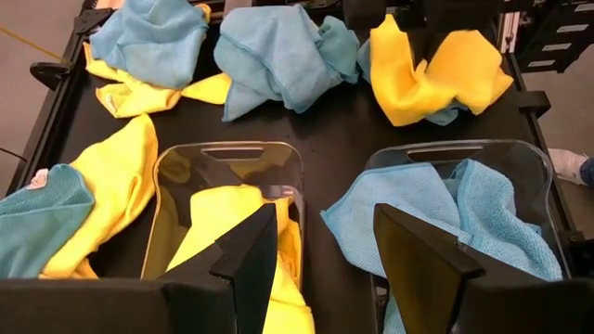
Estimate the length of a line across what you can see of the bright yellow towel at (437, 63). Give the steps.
Physical size ~ 16.6 cm
Edge pixels: (370, 74), (499, 54)
Apparent size = sqrt((499 - 370)**2 + (74 - 54)**2) = 131 px
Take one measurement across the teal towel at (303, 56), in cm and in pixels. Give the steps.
Physical size ~ 20.4 cm
Edge pixels: (218, 66), (356, 50)
Apparent size = sqrt((356 - 218)**2 + (66 - 50)**2) = 139 px
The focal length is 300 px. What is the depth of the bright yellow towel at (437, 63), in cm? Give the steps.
Distance = focal length * physical size / apparent size = 300 * 16.6 / 131 = 38.0 cm
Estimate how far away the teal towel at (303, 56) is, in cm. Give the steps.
Distance = focal length * physical size / apparent size = 300 * 20.4 / 139 = 44.0 cm
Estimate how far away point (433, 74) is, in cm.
37.5
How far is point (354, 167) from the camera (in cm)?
41.5
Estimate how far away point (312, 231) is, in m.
0.39
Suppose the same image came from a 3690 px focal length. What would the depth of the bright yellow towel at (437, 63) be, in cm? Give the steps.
Distance = focal length * physical size / apparent size = 3690 * 16.6 / 131 = 467.6 cm
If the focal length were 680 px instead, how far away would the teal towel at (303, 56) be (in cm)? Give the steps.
Distance = focal length * physical size / apparent size = 680 * 20.4 / 139 = 99.8 cm
